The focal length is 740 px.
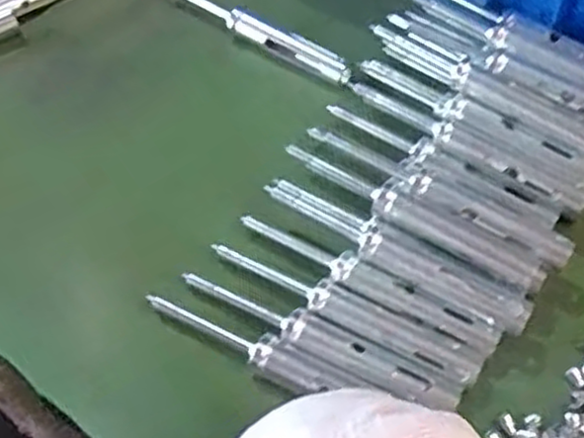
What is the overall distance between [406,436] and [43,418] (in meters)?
0.19

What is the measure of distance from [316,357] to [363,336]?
0.080ft

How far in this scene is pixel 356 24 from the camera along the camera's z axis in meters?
0.57

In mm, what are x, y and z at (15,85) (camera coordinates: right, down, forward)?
(-172, -85, 483)

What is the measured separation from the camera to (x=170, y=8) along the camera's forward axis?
0.49 meters

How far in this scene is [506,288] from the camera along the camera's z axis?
1.184 ft

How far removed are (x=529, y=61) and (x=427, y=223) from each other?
0.392 ft

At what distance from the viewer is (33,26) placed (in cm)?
50.9

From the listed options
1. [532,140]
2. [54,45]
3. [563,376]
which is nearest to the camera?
[563,376]

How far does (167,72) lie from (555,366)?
305 millimetres

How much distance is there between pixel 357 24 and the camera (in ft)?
1.88

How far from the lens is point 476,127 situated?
0.41 meters

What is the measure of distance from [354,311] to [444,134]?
0.370 feet

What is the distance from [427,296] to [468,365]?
3.9cm

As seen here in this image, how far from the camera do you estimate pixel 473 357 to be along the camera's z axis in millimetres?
351

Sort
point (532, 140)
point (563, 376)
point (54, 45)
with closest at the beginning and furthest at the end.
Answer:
point (563, 376) < point (532, 140) < point (54, 45)

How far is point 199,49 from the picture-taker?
491 millimetres

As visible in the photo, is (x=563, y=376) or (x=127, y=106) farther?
(x=127, y=106)

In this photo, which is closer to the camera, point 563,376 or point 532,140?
point 563,376

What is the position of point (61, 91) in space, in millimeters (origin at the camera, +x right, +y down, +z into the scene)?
(-146, -83, 491)

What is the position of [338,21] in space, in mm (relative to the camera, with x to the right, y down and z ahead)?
(37, -154, 568)

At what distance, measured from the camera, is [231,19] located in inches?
18.81

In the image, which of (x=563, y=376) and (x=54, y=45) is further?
(x=54, y=45)
